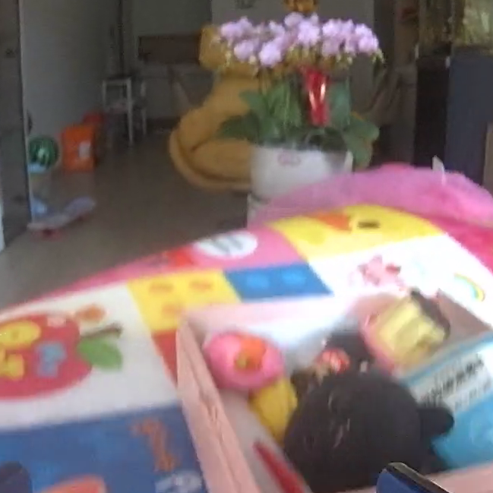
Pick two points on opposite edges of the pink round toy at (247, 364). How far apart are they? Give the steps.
Real size ≈ 3.6 cm
Edge pixels: (233, 331), (258, 390)
Size in the image = sqrt((258 - 233)^2 + (390 - 331)^2) = 64 px
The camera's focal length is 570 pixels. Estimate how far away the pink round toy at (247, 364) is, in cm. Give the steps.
Depth = focal length * real size / size in the image = 570 * 3.6 / 64 = 32.1 cm
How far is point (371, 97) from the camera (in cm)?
389.1
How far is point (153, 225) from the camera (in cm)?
266.5
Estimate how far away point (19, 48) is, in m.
2.420
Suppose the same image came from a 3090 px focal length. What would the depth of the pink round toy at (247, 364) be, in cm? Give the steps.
Depth = focal length * real size / size in the image = 3090 * 3.6 / 64 = 173.8 cm
